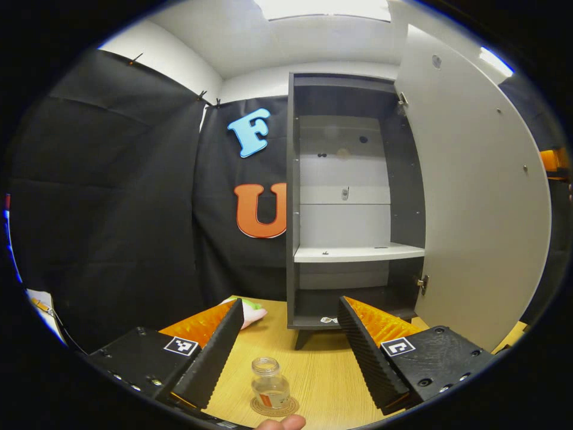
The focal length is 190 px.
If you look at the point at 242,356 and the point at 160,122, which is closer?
the point at 242,356

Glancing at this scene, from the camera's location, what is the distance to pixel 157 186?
0.760 metres

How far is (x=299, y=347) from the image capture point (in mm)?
458

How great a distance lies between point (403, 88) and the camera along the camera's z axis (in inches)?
16.00

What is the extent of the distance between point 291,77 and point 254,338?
0.993 m

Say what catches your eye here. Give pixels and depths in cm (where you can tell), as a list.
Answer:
- cabinet (353, 197): 71.6 cm
- wooden table (329, 371)

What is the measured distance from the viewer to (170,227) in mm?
822

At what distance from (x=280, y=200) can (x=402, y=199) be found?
55.7cm

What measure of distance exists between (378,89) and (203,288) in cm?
134.6

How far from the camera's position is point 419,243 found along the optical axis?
0.453 metres

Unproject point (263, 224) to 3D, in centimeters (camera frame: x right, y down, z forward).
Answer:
(-11.4, 5.5, 93.7)

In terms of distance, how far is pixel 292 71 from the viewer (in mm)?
471

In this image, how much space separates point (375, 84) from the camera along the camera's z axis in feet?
1.463

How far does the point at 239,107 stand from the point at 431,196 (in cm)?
120.6

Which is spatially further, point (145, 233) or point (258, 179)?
point (258, 179)

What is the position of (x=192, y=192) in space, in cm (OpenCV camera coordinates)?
(-52.9, -14.3, 97.7)

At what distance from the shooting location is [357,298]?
569mm

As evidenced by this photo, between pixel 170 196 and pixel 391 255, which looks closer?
pixel 391 255
